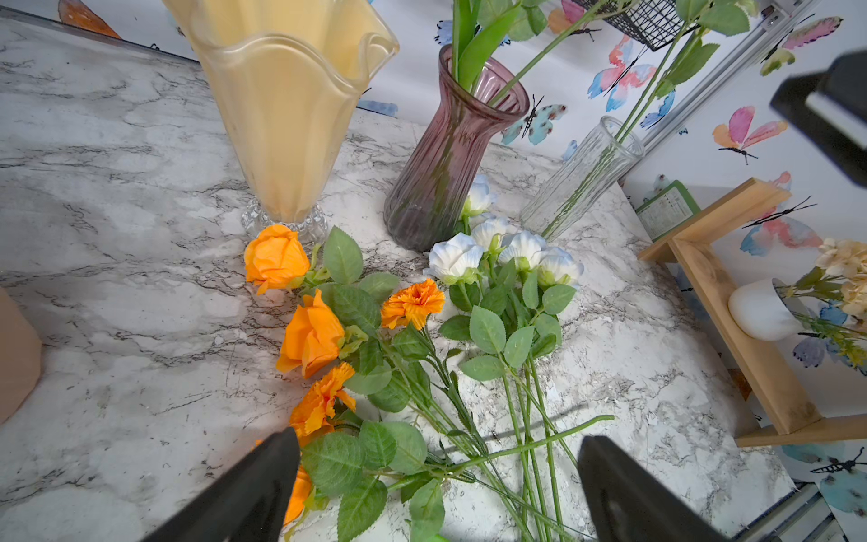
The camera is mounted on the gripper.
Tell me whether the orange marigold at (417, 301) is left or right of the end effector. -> Left!
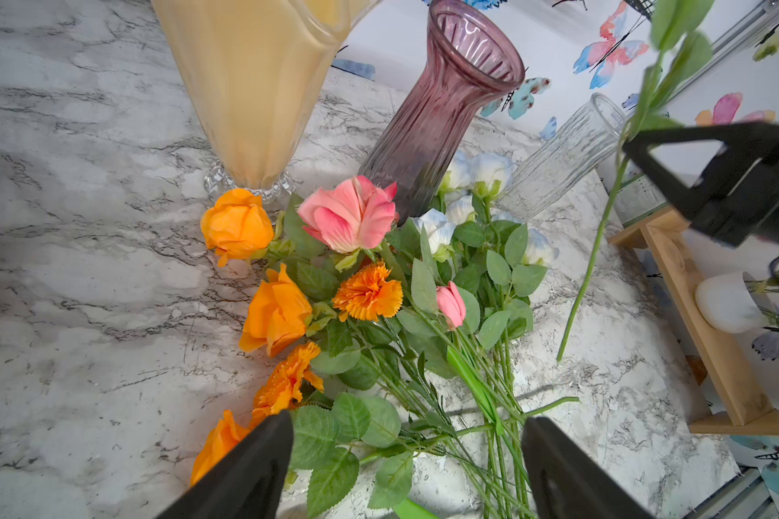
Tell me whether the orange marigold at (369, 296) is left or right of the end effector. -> Left!
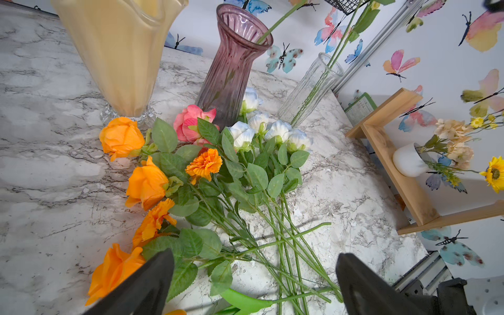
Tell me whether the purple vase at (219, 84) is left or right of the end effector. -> Left!
